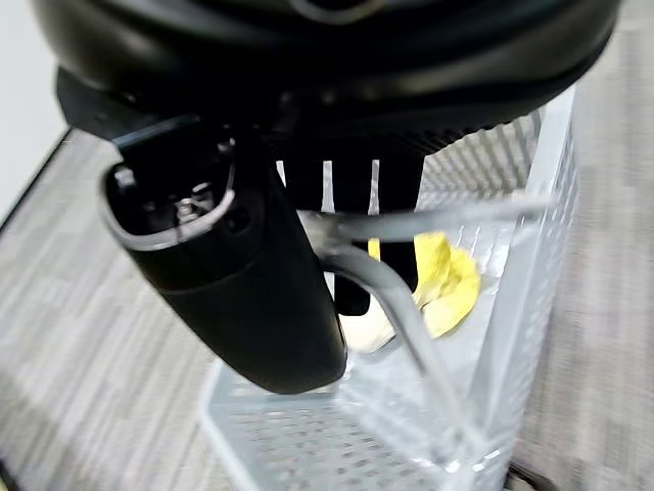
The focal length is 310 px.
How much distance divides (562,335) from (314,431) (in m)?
0.474

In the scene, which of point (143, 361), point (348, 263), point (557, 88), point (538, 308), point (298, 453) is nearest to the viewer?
point (557, 88)

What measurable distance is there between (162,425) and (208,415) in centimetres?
71.8

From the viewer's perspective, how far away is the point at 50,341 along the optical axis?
52.91 inches

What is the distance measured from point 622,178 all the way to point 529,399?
1.511 feet

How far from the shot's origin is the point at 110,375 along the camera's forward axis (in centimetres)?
105.3

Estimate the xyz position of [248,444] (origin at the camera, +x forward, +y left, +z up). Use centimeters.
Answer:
(29.6, 7.3, -18.1)

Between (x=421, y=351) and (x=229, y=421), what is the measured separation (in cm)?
26.6

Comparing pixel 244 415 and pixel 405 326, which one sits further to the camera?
pixel 244 415

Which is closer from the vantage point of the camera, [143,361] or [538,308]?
[538,308]

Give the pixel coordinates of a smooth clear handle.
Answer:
[409,306]

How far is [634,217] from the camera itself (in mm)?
558

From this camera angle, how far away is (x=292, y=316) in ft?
0.224

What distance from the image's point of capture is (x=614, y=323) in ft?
1.672

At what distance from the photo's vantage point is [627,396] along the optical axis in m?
0.465

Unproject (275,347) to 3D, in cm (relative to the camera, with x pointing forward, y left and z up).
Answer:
(7.1, 1.2, -2.1)

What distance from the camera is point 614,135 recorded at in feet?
2.077

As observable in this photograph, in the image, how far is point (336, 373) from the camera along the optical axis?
0.295ft
